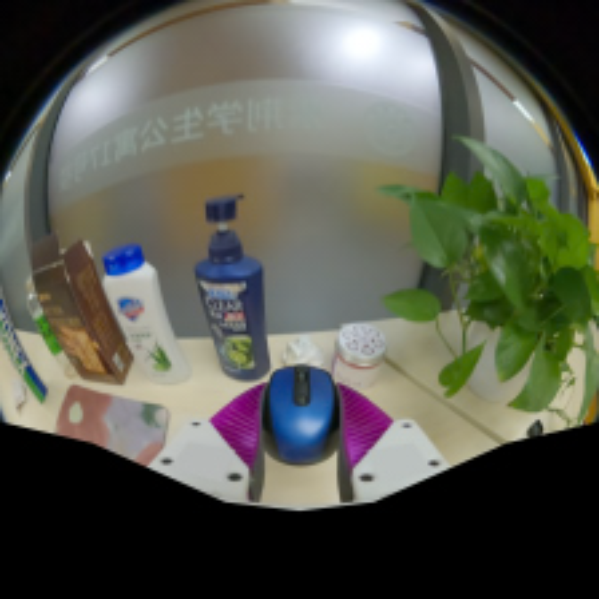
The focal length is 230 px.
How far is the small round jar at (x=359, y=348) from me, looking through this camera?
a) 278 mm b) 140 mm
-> a
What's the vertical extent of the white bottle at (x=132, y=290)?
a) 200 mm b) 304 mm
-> a
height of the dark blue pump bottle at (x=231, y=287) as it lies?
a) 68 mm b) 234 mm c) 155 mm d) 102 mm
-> b
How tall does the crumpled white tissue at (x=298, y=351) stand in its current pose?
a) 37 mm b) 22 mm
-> a
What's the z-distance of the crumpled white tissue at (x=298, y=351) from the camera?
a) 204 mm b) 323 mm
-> b
